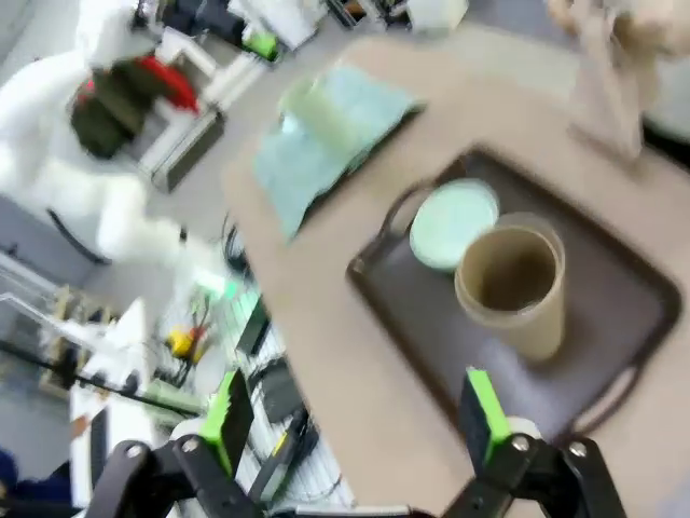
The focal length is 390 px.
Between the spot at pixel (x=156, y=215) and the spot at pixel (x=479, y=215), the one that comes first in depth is the spot at pixel (x=479, y=215).
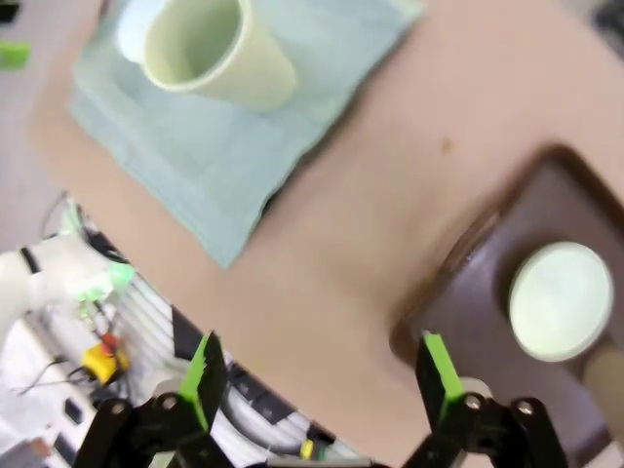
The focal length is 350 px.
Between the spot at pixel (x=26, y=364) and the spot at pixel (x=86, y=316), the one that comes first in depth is the spot at pixel (x=86, y=316).
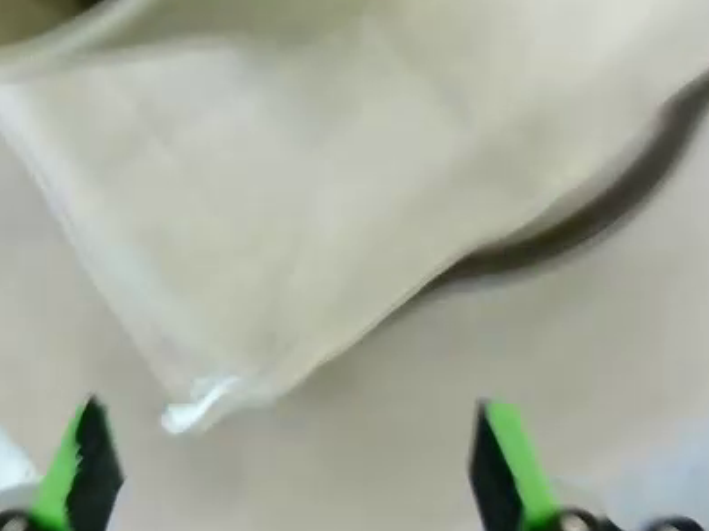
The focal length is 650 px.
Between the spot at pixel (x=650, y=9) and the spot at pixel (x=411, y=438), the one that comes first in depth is the spot at pixel (x=650, y=9).
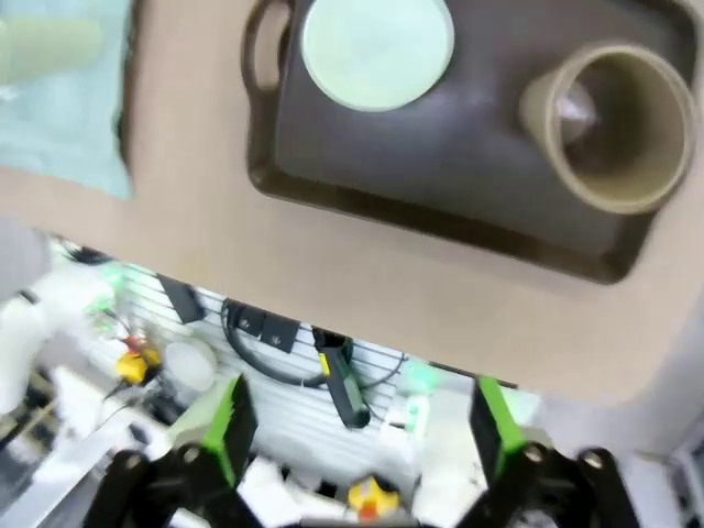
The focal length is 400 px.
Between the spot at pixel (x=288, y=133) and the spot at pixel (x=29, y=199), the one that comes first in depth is the spot at pixel (x=288, y=133).
